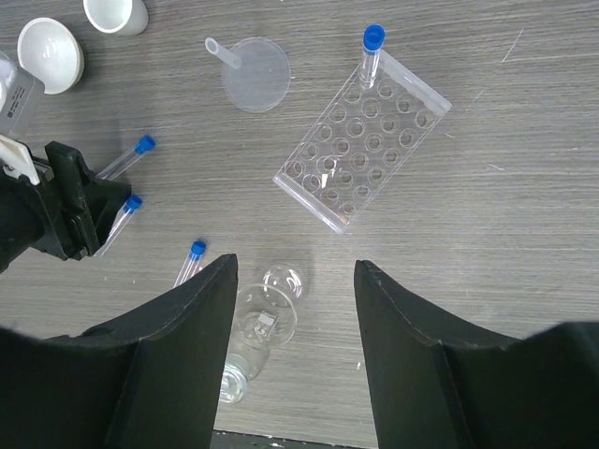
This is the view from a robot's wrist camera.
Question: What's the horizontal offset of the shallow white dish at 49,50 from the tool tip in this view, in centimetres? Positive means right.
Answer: -23.5

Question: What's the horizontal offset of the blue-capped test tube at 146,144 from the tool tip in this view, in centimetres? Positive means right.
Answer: -14.6

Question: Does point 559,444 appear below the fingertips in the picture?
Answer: yes

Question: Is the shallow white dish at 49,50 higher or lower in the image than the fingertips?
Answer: higher

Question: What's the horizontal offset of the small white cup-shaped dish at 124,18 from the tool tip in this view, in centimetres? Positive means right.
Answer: -15.3

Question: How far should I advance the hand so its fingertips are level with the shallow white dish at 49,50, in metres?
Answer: 0.261

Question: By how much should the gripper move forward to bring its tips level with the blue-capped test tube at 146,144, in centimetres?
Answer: 19.9

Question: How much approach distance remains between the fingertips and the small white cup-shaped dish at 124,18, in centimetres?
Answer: 25.7

